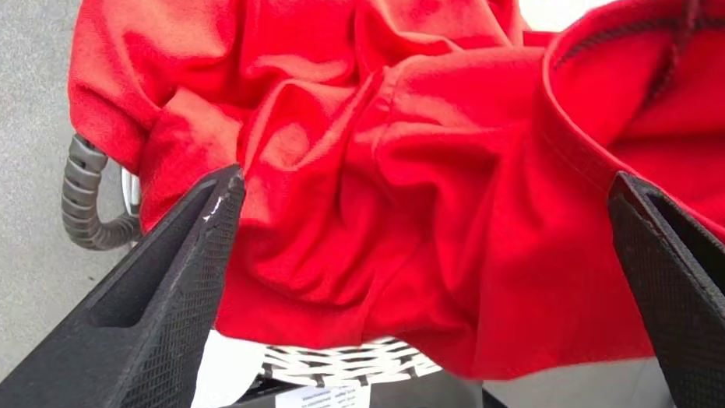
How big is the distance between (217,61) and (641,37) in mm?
153

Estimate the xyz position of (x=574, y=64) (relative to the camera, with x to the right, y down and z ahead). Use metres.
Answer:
(0.066, -0.043, 0.154)

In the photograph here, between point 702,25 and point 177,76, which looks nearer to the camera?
point 702,25

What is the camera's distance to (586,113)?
0.161 meters

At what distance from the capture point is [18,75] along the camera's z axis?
1.689ft

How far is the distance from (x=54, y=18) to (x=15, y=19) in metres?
0.032

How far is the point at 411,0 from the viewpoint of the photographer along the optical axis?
0.739 ft

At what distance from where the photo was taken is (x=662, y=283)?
0.091m

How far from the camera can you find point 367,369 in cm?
39.7

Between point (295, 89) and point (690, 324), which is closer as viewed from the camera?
point (690, 324)

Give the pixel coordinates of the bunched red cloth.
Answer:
(366, 153)

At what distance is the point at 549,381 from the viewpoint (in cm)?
116.3

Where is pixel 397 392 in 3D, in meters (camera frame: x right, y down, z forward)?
(0.040, 0.209, 0.559)

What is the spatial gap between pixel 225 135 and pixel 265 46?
0.042m

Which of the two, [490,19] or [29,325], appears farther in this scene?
[29,325]

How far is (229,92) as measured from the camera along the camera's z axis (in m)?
0.214

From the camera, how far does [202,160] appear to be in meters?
0.192

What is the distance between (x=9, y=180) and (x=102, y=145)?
45.9cm
